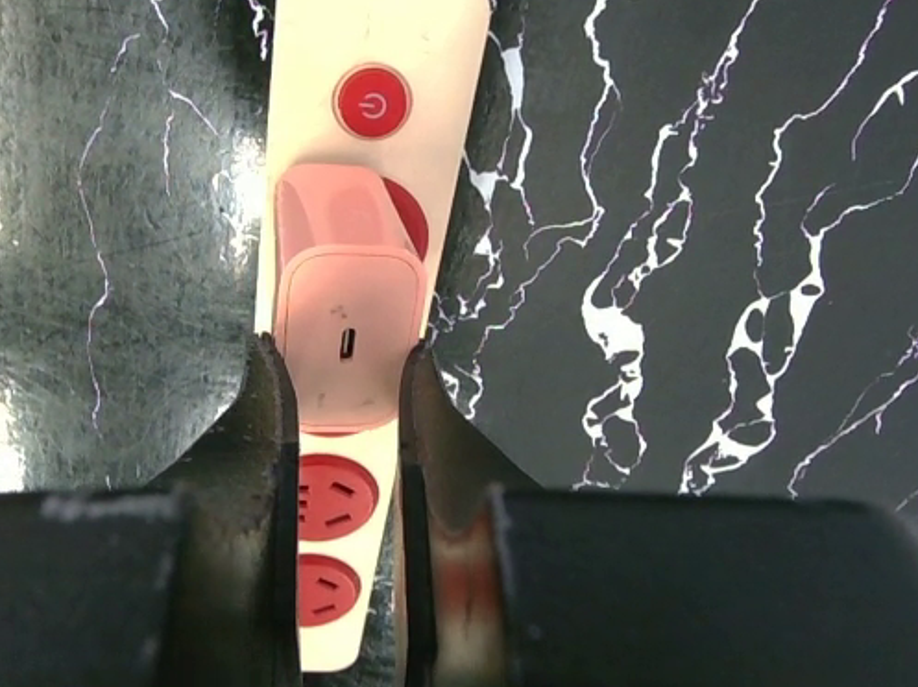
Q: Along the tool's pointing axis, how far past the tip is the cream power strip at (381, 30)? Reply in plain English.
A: The approach depth from the fingertips to the cream power strip at (381, 30) is about 5.4 cm.
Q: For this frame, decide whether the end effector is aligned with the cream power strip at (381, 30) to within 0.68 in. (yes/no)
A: no
